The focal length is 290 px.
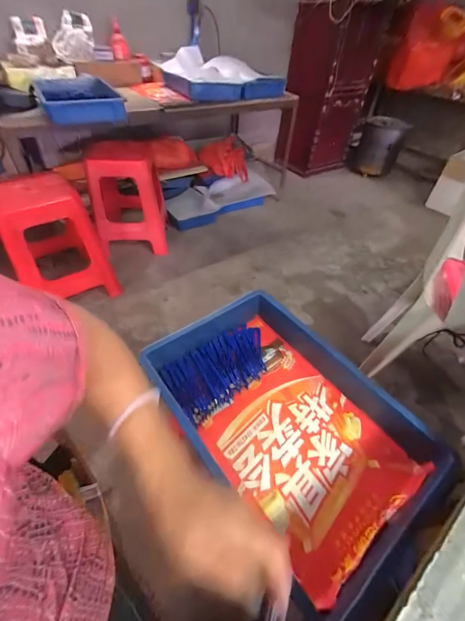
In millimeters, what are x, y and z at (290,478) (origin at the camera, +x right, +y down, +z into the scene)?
(88, 254, 439)

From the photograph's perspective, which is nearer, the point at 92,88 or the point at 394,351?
the point at 394,351

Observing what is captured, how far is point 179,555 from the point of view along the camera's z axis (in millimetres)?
234

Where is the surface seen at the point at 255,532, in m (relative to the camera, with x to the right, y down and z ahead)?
(0.019, 0.182, 0.237)

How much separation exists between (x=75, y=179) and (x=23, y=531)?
181.5 centimetres

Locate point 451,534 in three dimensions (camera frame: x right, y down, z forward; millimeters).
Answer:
(199, 203, 263)

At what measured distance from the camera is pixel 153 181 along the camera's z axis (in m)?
1.439

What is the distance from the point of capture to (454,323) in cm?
74.5

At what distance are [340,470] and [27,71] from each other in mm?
1898

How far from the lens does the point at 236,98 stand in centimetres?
161.7

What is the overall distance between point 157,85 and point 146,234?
906 mm

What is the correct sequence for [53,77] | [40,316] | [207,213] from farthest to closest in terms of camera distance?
[207,213]
[53,77]
[40,316]

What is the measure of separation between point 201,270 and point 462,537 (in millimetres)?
1404

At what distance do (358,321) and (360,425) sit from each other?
888 mm

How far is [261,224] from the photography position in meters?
1.804

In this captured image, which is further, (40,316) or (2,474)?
(40,316)

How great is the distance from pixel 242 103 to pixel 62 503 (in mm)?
1910

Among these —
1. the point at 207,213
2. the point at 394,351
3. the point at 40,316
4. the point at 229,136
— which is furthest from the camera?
the point at 229,136

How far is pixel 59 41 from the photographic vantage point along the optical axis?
134.5 cm

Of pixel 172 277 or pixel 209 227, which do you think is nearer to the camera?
pixel 172 277

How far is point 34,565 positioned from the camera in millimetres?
280

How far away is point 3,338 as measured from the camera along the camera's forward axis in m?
0.182

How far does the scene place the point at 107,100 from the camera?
108.6cm
